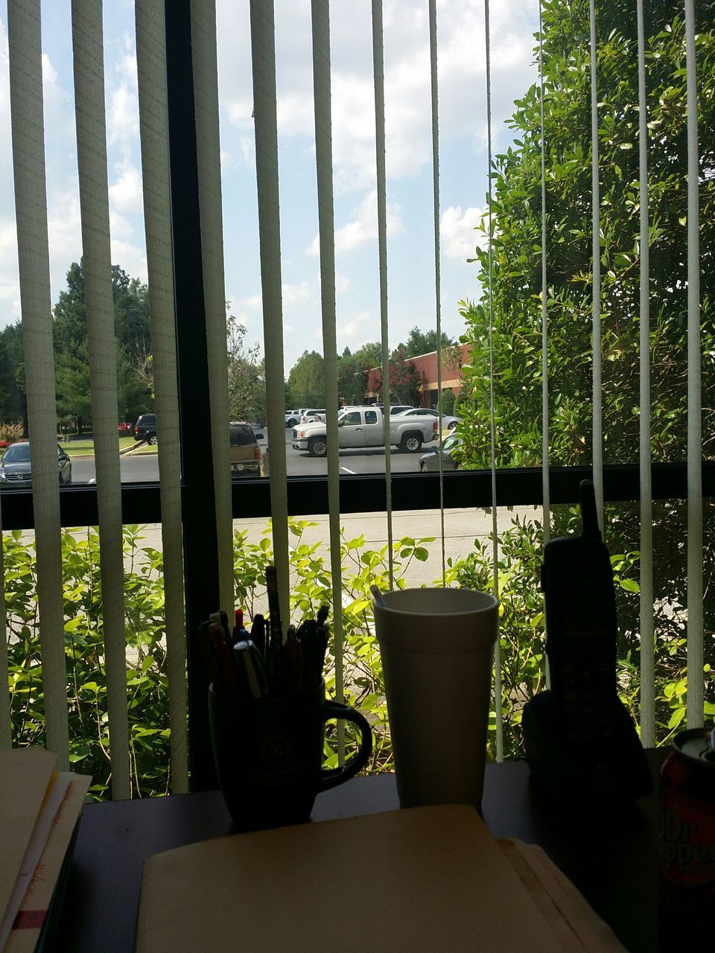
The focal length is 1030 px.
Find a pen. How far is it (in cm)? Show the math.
Position in the image: (224, 660)
Edges: (213, 622), (234, 694)
Apparent span = √((234 - 213)² + (694 - 622)²) = 75 px
Physical span ≈ 5.4 cm
Depth = focal length × physical span / apparent span = 1030 × 5.4 / 75 = 74.2 cm
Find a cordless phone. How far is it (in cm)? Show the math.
Position in the image: (582, 674)
Edges: (582, 483), (590, 798)
Apparent span = √((590 - 582)² + (798 - 483)²) = 315 px
Physical span ≈ 24.4 cm
Depth = focal length × physical span / apparent span = 1030 × 24.4 / 315 = 79.8 cm
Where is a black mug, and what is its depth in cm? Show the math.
Position in the image: (278, 754)
Edges: (218, 776), (365, 721)
Apparent span = √((365 - 218)² + (776 - 721)²) = 157 px
Physical span ≈ 11.3 cm
Depth = focal length × physical span / apparent span = 1030 × 11.3 / 157 = 74.1 cm
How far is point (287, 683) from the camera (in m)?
0.753
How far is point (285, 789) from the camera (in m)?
0.740
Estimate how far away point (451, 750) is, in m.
0.757
